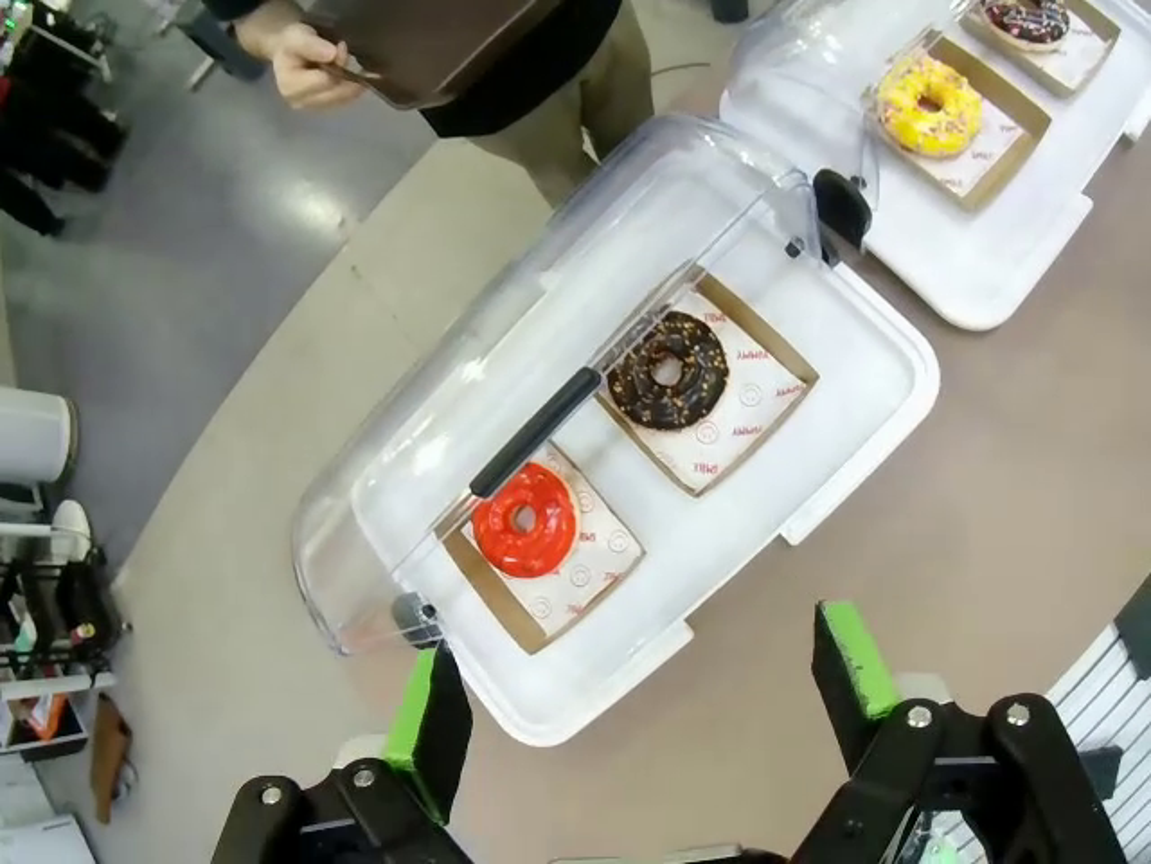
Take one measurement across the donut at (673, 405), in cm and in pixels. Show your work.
Actual size ≈ 9.2 cm
Edges: (632, 419), (716, 335)
Size in the image = √((716 - 632)² + (419 - 335)²) = 119 px
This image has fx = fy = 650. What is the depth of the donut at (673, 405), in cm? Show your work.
Depth = focal length · actual size / size in the image = 650 · 9.2 / 119 = 50.3 cm
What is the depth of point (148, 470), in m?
1.98
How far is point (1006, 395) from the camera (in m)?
0.43
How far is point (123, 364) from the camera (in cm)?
210.7
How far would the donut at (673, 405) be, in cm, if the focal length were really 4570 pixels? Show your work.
Depth = focal length · actual size / size in the image = 4570 · 9.2 / 119 = 353.3 cm
